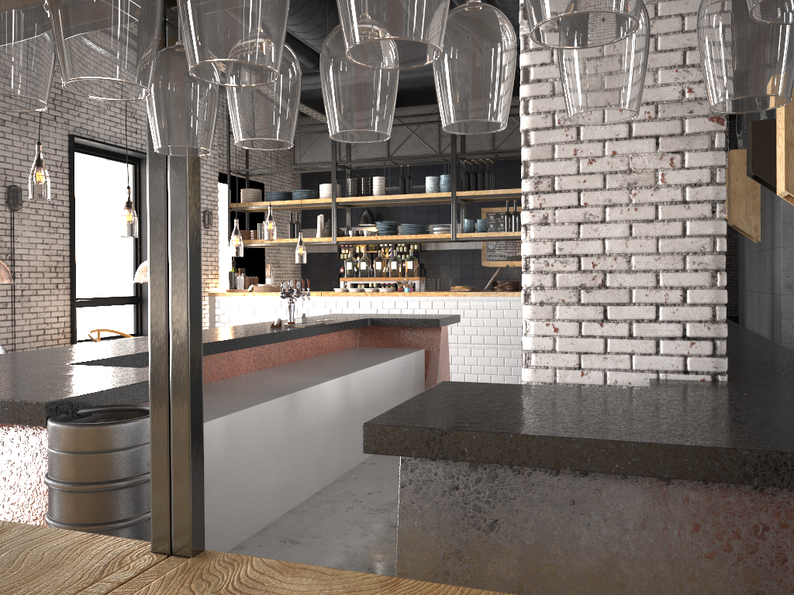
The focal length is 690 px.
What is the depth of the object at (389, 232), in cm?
1057.0
